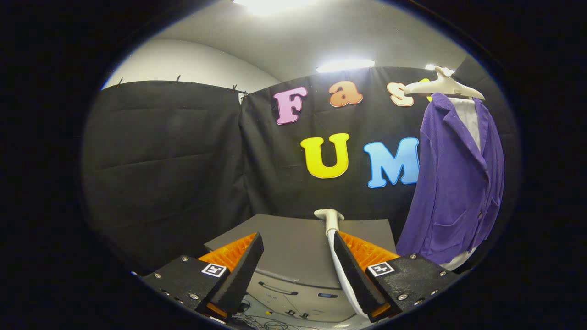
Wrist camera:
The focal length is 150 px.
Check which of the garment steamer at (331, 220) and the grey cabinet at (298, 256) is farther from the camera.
garment steamer
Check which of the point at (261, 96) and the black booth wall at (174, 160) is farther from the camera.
point at (261, 96)
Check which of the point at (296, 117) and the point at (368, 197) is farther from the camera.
point at (296, 117)
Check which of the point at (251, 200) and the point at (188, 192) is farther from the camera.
point at (251, 200)
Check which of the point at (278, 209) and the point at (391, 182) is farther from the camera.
point at (278, 209)
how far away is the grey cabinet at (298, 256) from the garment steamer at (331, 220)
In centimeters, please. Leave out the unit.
16.8
